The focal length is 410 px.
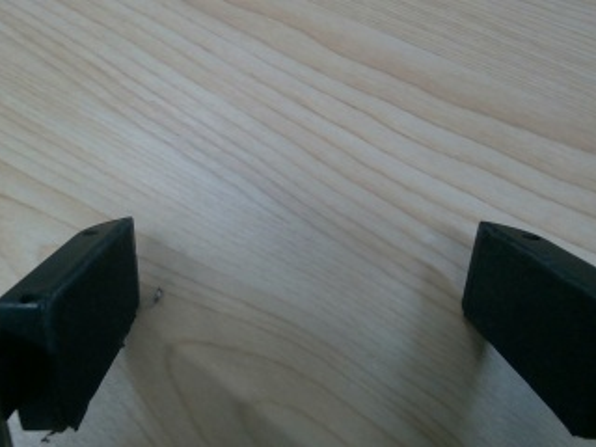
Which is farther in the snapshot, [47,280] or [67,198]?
[67,198]

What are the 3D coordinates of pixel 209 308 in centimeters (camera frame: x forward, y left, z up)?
(10.2, 2.3, -2.2)

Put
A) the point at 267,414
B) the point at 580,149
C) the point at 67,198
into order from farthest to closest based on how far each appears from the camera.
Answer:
the point at 580,149 → the point at 67,198 → the point at 267,414

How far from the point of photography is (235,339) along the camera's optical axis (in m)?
0.100

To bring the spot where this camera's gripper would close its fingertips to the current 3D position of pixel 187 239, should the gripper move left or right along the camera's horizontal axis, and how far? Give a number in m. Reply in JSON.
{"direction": "left", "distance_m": 0.029}

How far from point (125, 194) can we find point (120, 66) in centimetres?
5.4

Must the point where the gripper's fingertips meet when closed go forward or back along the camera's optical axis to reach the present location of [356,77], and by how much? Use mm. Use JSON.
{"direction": "forward", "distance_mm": 30}

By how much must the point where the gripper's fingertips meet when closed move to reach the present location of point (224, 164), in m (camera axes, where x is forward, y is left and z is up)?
(0.010, 0.021, 0.024)

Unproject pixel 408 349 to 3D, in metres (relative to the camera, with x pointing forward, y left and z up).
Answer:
(0.102, -0.027, -0.031)

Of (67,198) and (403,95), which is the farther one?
(403,95)

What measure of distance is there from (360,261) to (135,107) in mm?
88

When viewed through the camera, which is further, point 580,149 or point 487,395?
point 580,149

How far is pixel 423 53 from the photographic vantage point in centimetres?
15.1

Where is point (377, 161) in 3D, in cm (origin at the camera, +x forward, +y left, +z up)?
(12.7, -2.4, 1.9)

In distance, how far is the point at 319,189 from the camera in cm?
12.1

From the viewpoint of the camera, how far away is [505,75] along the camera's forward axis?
5.85 inches

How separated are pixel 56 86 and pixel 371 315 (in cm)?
12.6

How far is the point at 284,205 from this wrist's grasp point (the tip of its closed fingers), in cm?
1.3

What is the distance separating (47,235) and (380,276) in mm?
93

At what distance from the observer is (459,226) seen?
0.119 metres

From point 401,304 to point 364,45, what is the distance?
0.316 ft

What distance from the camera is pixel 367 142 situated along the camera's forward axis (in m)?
0.130

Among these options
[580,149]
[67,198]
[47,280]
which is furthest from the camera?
[580,149]

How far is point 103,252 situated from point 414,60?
0.126 metres

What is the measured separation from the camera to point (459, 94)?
14.3 centimetres

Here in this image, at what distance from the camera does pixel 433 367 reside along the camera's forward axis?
10.1 cm

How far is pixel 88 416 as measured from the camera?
0.292 feet
